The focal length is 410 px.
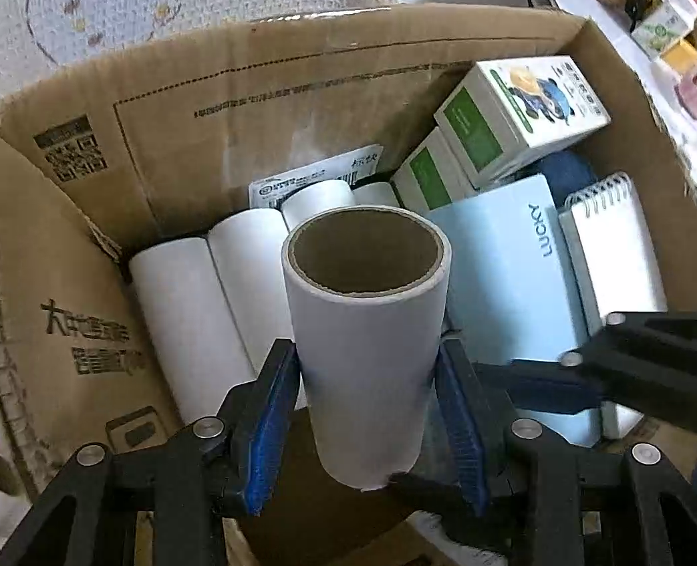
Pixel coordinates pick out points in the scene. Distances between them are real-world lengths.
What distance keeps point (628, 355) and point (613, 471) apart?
0.07 meters

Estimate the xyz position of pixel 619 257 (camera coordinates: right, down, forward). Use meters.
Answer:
(0.153, -0.011, 0.196)

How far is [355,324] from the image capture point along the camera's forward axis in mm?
92

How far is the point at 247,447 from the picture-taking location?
8.0 centimetres

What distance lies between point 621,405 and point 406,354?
8.7cm

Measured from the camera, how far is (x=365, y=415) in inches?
4.52

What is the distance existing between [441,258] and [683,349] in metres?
0.10

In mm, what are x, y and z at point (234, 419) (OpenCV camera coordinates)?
(-27, 32, 90)

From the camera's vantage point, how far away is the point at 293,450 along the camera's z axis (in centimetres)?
25.3

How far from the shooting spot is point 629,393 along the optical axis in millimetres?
114

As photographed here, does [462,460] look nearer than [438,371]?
Yes

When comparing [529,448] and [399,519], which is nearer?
[529,448]

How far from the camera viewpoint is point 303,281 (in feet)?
0.31

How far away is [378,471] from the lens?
0.448 feet

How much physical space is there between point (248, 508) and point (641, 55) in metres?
0.66

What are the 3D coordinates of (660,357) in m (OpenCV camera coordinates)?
(0.111, 0.030, 0.115)

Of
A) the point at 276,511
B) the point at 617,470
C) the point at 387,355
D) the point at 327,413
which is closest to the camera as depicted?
the point at 617,470

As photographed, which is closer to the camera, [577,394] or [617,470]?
[617,470]

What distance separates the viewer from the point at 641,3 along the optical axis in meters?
0.39

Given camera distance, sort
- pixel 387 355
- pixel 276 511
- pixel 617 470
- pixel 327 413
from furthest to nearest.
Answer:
1. pixel 276 511
2. pixel 327 413
3. pixel 387 355
4. pixel 617 470

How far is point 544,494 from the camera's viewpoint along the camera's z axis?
60mm

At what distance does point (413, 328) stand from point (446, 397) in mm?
25

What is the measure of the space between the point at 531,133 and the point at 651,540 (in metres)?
0.18
